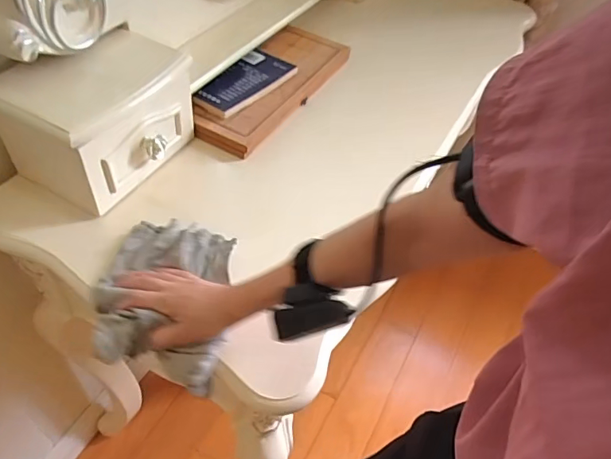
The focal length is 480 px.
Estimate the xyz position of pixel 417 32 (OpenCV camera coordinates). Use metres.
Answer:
(0.269, -0.475, 1.201)

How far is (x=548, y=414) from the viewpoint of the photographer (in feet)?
0.656

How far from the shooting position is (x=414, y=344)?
1469mm

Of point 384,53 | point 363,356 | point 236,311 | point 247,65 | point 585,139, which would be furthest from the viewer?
point 363,356

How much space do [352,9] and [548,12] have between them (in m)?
0.550

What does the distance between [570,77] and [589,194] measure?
0.052 meters

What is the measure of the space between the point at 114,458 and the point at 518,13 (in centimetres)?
149.7

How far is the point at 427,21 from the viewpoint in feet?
3.970

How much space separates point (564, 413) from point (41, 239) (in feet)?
1.938

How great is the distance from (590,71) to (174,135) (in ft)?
1.924

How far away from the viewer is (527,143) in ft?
0.768

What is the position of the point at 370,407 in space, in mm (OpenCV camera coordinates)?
(182, 507, 1337)

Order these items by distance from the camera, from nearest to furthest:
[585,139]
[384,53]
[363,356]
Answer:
[585,139], [384,53], [363,356]

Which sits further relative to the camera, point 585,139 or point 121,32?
point 121,32

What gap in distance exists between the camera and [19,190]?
645 mm

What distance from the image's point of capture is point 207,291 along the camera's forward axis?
501 mm

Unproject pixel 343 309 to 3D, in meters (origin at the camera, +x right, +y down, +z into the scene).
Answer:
(0.033, 0.071, 0.419)

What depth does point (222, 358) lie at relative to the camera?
506 millimetres

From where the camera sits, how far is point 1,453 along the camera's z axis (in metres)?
0.986

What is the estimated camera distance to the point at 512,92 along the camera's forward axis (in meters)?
0.247

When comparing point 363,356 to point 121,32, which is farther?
point 363,356

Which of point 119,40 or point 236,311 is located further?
point 119,40

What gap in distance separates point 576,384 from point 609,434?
0.84 inches
